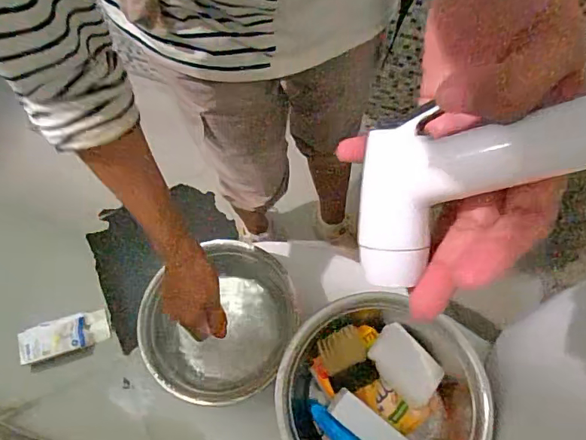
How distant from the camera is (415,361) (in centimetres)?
68.0

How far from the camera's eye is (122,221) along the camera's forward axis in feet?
4.218

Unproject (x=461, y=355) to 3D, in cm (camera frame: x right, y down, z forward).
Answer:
(22.5, 18.0, 63.5)

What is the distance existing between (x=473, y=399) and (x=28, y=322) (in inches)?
47.28

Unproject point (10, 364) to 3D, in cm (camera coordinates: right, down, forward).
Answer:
(-73.2, 37.3, 121.0)

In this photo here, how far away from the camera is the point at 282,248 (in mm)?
802

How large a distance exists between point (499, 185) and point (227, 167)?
25.63 inches

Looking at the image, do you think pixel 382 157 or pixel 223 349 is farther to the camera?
pixel 223 349

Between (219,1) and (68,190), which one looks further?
(68,190)

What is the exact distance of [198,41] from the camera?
1.729 ft

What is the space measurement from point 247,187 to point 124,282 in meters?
0.603

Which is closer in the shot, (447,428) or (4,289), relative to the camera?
(447,428)

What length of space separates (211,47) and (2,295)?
1.107 metres

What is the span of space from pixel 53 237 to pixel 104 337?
1.440ft

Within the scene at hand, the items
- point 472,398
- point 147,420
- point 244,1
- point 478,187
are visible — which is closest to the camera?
point 478,187

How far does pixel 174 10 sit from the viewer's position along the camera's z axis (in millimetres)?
487

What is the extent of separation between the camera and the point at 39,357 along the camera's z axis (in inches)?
44.20

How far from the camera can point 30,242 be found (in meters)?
1.396

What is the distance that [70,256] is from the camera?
4.813 ft

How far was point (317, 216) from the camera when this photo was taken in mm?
1193

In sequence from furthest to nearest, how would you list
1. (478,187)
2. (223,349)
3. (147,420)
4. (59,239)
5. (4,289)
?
(59,239), (4,289), (147,420), (223,349), (478,187)

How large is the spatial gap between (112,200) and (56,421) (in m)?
0.740

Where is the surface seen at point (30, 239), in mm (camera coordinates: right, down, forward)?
(-785, 60, 1398)
